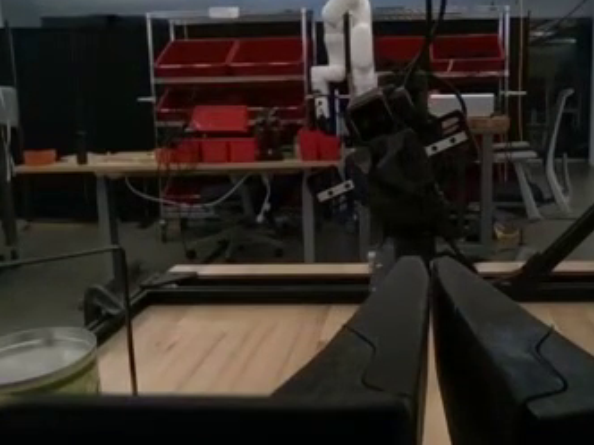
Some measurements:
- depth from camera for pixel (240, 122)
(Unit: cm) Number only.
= 334.6
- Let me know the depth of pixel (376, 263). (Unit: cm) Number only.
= 85.6
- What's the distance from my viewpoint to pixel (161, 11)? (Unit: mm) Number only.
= 5275
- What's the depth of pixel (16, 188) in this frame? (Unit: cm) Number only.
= 531.9
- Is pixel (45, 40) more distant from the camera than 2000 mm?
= Yes
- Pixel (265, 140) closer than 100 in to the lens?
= No
